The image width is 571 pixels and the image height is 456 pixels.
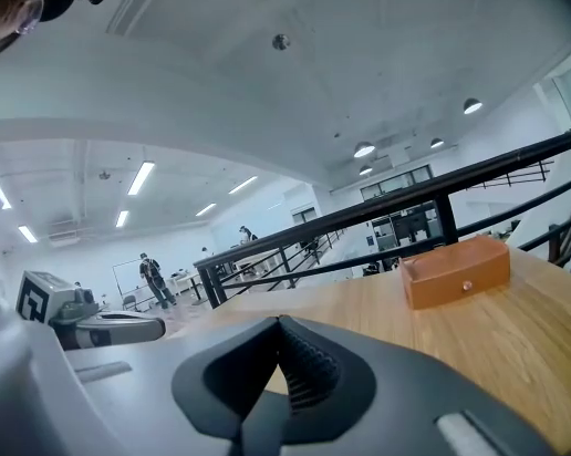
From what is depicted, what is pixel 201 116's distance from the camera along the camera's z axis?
159.1 centimetres

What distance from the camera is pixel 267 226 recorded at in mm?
5641

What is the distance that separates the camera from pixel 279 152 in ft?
10.147

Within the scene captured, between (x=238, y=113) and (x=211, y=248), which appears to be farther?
(x=211, y=248)

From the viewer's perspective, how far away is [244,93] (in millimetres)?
2392

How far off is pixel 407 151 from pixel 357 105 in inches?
129.32

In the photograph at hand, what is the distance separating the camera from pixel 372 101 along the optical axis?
11.057 feet

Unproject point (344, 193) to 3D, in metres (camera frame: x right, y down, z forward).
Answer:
(2.429, -1.441, 6.623)

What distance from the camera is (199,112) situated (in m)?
1.567

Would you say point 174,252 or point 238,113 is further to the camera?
point 174,252

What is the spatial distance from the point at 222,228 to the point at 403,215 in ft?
23.847

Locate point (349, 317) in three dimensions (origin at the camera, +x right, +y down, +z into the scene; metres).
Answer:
(0.164, 0.226, 0.379)

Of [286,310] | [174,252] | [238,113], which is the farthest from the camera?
[174,252]

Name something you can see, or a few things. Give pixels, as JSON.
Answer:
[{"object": "orange-brown box", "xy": [457, 271]}]

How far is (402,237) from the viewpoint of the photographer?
6339 mm

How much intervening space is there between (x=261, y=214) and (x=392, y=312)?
558.5 centimetres

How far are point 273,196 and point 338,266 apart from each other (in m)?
5.286

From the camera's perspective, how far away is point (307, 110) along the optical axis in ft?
11.140
